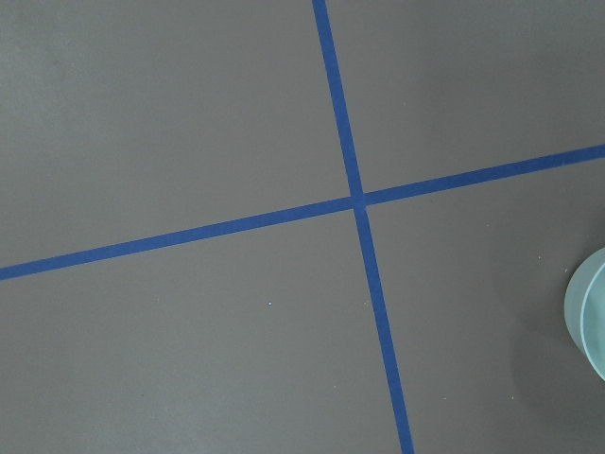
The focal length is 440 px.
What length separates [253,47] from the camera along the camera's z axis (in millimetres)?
349

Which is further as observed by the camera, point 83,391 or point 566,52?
point 83,391

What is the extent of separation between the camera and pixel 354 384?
36.5cm

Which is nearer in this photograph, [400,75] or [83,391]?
[400,75]

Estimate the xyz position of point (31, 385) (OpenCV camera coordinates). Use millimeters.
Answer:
(-235, 136, 379)

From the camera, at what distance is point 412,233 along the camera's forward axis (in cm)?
35.4

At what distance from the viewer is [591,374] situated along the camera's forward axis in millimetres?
355

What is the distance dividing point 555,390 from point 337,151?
0.26 meters

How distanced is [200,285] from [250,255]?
49 millimetres

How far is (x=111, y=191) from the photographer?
0.36 metres

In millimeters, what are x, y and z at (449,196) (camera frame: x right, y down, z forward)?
(117, -26, 350)

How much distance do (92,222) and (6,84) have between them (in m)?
0.13

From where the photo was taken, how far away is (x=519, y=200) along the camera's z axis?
1.141 feet

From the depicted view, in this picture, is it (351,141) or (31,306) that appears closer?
(351,141)

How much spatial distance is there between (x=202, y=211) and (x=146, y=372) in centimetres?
14.6

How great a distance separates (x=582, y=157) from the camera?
0.34 metres

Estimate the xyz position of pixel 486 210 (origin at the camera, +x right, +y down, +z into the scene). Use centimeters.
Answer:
(14.6, -1.5, 35.0)

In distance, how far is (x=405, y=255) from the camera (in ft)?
1.17

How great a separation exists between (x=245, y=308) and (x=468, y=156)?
218mm

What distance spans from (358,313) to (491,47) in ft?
0.77

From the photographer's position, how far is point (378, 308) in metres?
0.36
